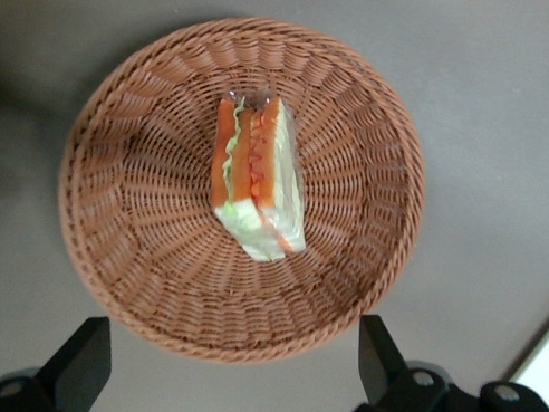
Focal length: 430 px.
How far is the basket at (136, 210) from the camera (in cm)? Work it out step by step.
Actual size ~ 28.7 cm
Opposite edges: (59, 190), (423, 190)
Apparent size = 423 - 59 = 364 px
Distance from the camera = focal length * actual size / apparent size = 430 * 28.7 / 364 = 33.9 cm
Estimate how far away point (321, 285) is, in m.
0.405
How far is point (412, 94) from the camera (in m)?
0.401
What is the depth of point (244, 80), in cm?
35.4
